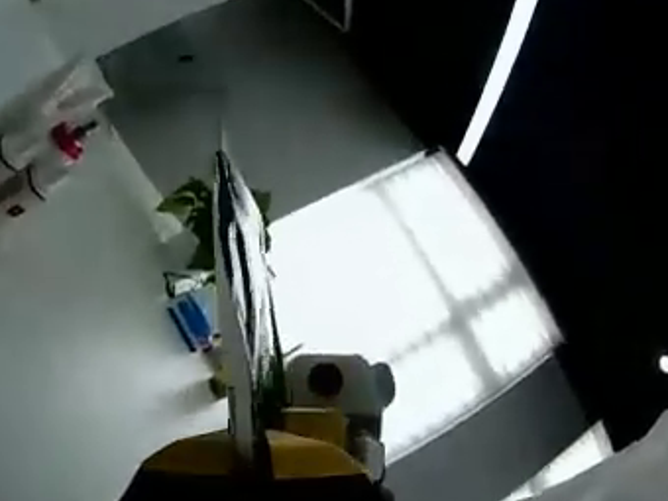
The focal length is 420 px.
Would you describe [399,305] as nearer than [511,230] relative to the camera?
Yes

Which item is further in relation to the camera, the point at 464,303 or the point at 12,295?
the point at 464,303

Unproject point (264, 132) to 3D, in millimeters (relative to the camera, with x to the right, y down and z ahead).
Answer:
(-493, -863, 2921)

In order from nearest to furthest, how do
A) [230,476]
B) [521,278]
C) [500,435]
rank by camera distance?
[230,476]
[500,435]
[521,278]

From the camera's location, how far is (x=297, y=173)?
2.856 meters

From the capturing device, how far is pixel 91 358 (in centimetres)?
42.3

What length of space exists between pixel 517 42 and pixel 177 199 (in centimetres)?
171.1

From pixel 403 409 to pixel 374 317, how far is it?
62.2 centimetres

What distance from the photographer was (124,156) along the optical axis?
48.51 inches

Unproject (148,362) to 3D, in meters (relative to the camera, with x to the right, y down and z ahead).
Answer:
(-0.300, 0.190, 0.620)

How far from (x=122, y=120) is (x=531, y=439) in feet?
12.597

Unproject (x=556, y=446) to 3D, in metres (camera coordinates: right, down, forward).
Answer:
(1.686, 1.383, 2.449)

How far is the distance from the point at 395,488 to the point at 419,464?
0.207 metres

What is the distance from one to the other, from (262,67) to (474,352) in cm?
266.7

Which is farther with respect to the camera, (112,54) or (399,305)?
(112,54)

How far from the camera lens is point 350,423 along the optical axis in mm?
251

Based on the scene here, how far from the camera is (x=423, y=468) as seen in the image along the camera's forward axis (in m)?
2.342

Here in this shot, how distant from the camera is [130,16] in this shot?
7.209ft

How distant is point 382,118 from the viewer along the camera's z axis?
3.082 metres

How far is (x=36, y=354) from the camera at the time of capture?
308 mm

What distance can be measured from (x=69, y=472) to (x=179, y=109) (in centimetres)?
308.1

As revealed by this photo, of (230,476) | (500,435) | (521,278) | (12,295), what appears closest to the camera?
(230,476)

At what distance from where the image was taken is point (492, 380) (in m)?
2.566
